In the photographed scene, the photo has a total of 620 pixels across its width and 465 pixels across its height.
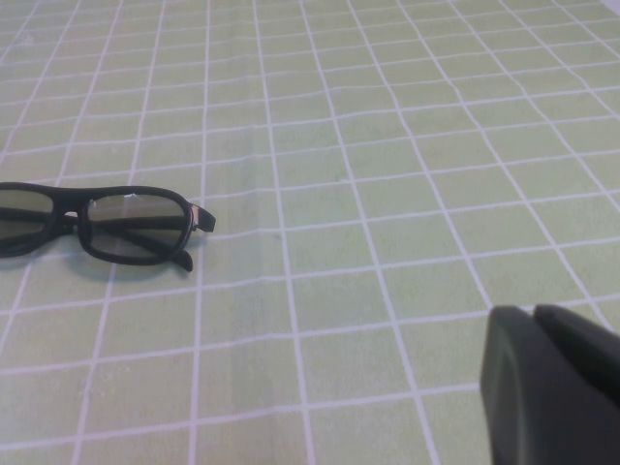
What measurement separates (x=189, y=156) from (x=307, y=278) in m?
0.154

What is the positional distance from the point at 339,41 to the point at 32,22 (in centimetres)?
34.0

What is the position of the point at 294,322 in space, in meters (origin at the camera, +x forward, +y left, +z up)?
(0.300, 0.007, -0.040)

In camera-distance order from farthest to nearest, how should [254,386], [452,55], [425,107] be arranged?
[452,55]
[425,107]
[254,386]

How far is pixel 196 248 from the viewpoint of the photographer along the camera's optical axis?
34.7 centimetres

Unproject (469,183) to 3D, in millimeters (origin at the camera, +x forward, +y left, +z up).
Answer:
(376, -103, 39)

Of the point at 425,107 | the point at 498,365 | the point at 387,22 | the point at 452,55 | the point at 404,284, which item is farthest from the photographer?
the point at 387,22

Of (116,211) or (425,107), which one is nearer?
(116,211)

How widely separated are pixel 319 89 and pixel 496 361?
1.316ft

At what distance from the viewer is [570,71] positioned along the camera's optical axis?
1.557ft

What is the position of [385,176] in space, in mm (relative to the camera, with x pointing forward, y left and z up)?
(388, -51, 45)

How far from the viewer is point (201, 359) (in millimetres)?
287

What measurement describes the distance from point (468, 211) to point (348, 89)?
174 millimetres

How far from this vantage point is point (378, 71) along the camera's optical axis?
498 mm

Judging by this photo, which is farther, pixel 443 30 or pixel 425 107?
pixel 443 30

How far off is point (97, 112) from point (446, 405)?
36.5cm

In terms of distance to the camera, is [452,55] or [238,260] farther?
[452,55]

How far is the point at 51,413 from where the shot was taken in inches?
10.66

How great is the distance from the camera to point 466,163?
393 millimetres

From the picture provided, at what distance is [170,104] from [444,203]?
247mm

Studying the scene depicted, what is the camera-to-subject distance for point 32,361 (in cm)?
29.3

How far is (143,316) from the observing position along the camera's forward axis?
1.018 feet

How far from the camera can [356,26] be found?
1.869 feet
